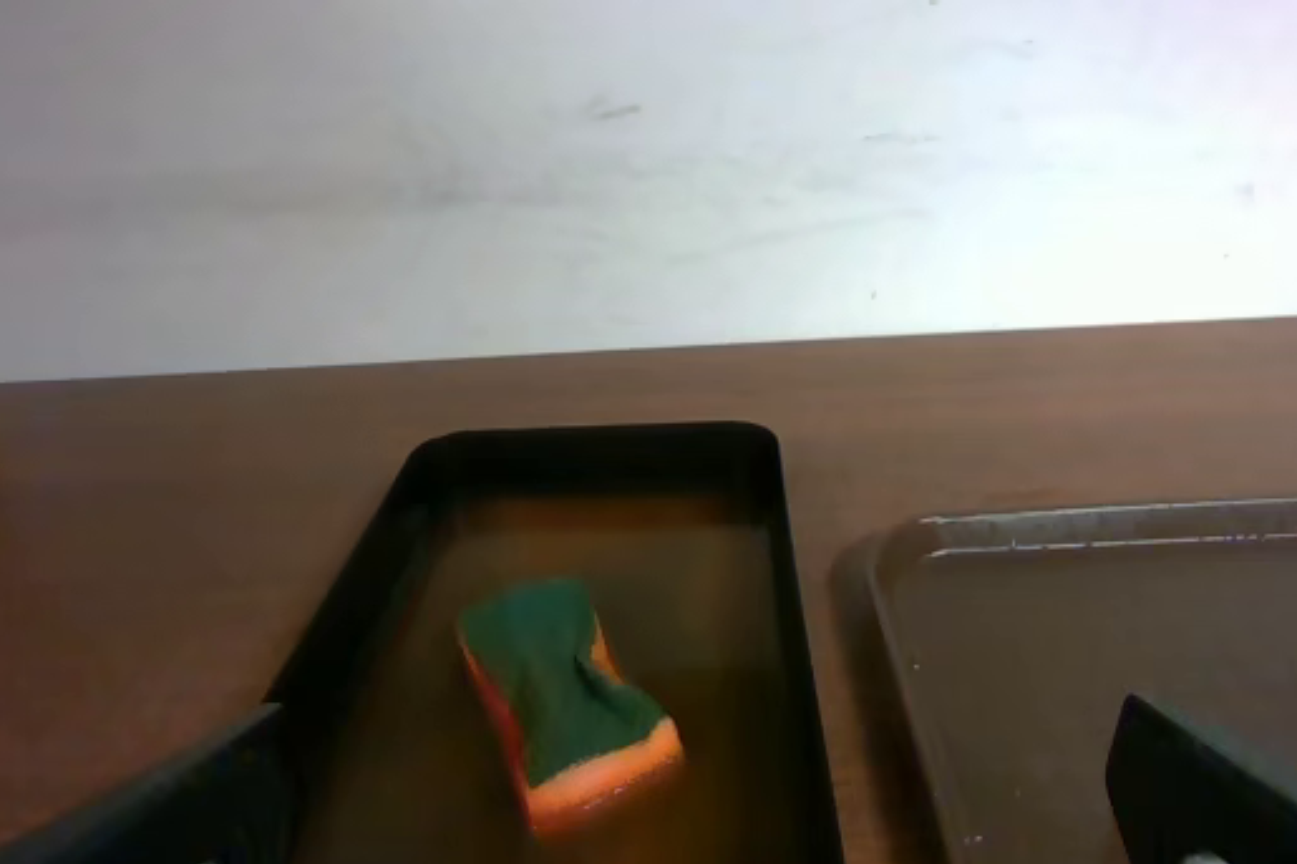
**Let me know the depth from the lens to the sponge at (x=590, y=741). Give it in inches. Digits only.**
10.6

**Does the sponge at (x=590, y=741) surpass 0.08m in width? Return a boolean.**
false

